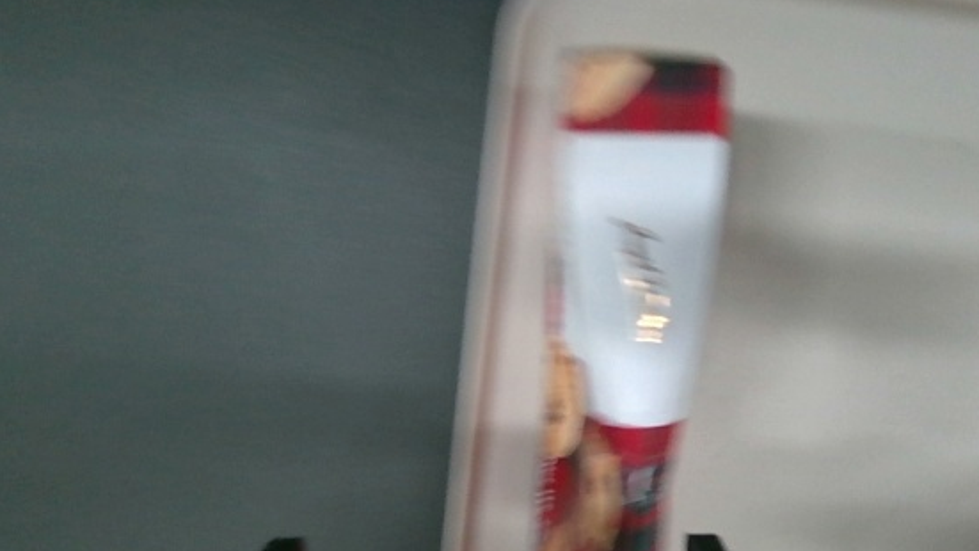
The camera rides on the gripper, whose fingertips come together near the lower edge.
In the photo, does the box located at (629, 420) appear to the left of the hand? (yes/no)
No
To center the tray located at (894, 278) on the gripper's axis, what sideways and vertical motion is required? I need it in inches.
Move 5.8 inches to the right and 2.0 inches up.
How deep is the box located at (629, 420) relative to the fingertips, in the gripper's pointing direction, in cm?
That'd be 0.6 centimetres.
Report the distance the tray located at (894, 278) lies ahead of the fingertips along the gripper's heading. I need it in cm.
10.7 centimetres more.
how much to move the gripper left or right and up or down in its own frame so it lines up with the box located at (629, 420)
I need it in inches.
In the gripper's frame, pointing the fingers straight at the box located at (629, 420) calls for a shift of 1.3 inches to the right and 1.1 inches up.
